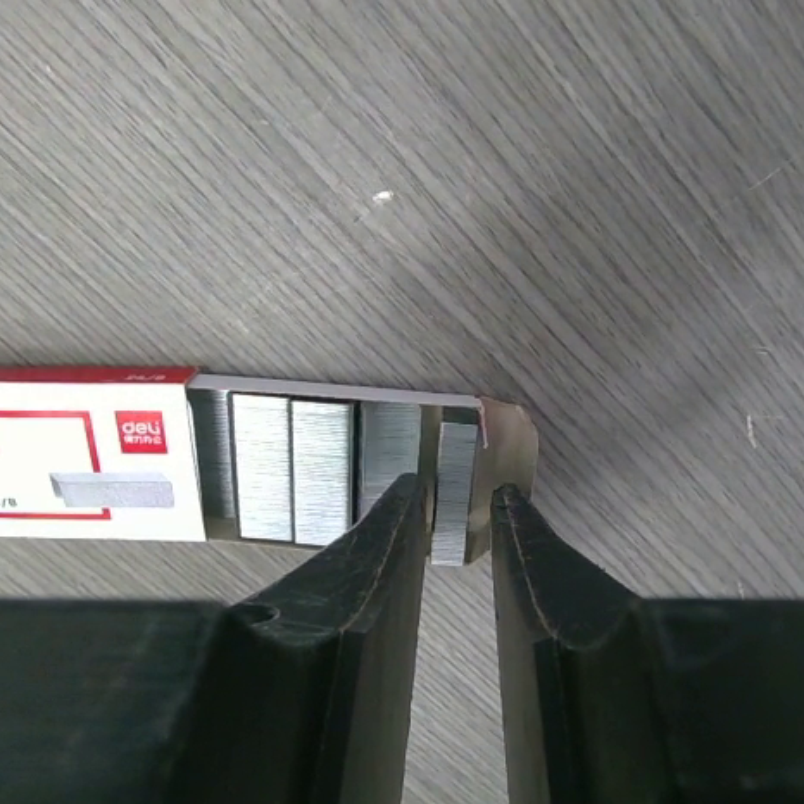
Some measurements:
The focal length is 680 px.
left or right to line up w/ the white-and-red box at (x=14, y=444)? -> left
